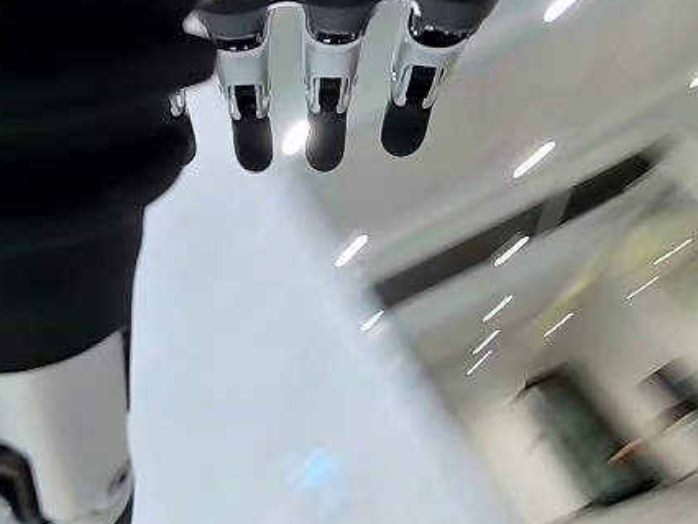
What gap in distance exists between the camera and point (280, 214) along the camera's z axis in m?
0.669

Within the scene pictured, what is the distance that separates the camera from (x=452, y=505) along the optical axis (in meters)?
0.504

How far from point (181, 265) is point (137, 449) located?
0.232 m

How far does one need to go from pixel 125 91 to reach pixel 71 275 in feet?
0.076

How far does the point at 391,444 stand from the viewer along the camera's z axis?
1.748ft

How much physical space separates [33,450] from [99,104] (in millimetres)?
47

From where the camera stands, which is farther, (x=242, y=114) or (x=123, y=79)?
(x=242, y=114)

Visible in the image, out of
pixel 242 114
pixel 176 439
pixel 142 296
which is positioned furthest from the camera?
pixel 142 296

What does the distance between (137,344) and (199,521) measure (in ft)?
0.727

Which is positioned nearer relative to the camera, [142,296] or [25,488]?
[25,488]

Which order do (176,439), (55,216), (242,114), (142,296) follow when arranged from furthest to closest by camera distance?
(142,296)
(176,439)
(242,114)
(55,216)

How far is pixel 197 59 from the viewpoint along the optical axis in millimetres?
69

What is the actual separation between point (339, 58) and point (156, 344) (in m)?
0.528

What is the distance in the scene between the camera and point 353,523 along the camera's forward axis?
502mm

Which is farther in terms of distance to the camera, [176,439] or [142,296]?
[142,296]

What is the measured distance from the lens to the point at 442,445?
534 mm

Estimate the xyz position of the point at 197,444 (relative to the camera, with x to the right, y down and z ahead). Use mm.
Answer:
(-165, 200, 544)

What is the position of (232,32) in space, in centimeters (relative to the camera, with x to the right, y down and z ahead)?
(-2.8, -5.6, 12.5)

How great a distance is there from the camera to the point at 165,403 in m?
0.569

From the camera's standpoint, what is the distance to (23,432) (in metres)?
0.063

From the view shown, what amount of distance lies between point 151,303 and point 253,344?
6.00 inches

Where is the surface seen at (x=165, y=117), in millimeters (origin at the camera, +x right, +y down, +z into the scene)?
(-25, -19, 67)

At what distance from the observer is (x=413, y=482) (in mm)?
516
